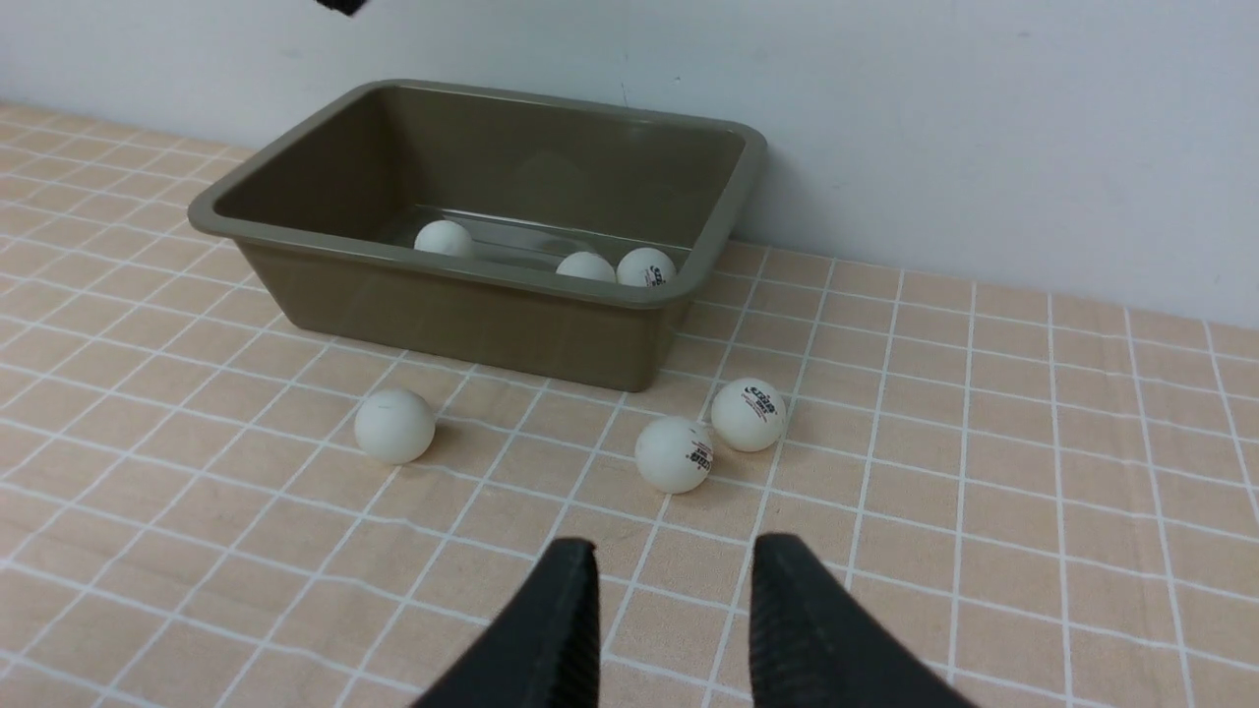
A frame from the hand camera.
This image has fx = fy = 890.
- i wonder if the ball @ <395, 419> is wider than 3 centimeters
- yes
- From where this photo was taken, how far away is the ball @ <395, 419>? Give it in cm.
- approximately 46.3 centimeters
